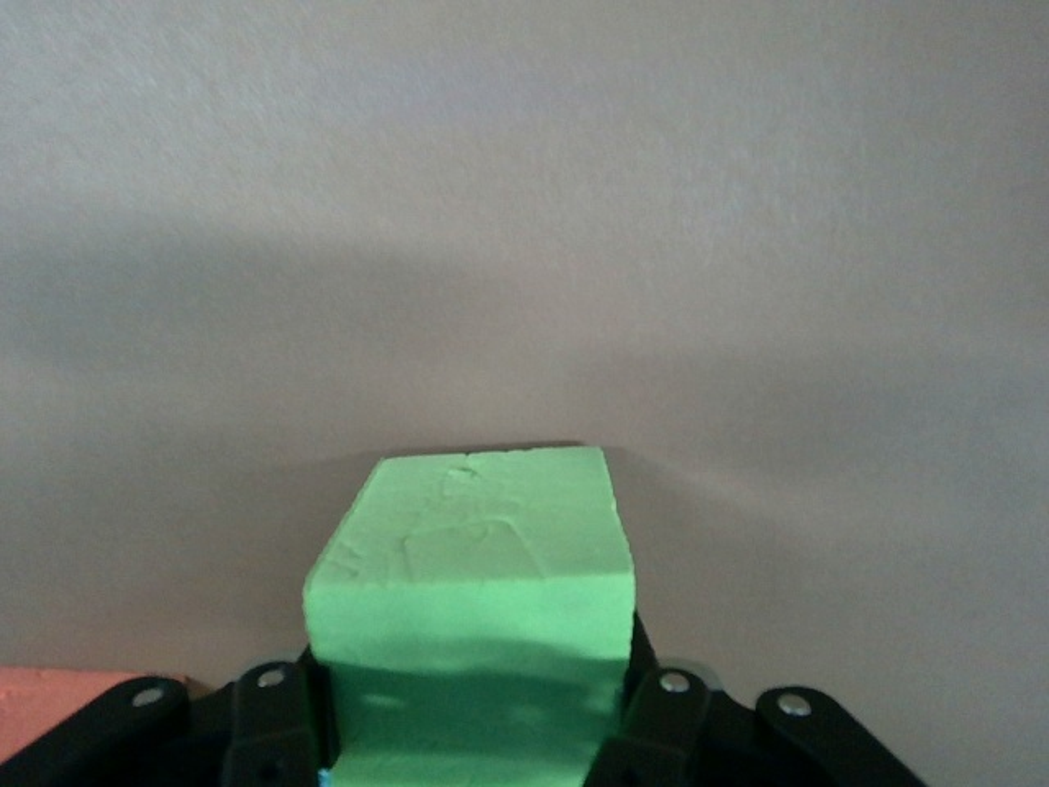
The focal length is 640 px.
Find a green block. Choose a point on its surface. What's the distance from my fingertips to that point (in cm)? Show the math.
Where the fingertips would meet: pixel (489, 640), depth ≈ 16.4 cm
Green block: pixel (467, 594), depth ≈ 11.2 cm
Forward = object depth − fingertip depth = 11.2 − 16.4 = -5.2 cm
Right of the fingertips ≈ -0.1 cm
Down from the fingertips ≈ -2.8 cm
Straight-line distance = √(forward² + right² + down²) = √((-5.2)² + (-0.1)² + (-2.8)²) = 5.9 cm
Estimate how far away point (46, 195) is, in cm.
15.9
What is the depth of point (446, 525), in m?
0.131
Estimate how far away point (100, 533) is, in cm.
18.1
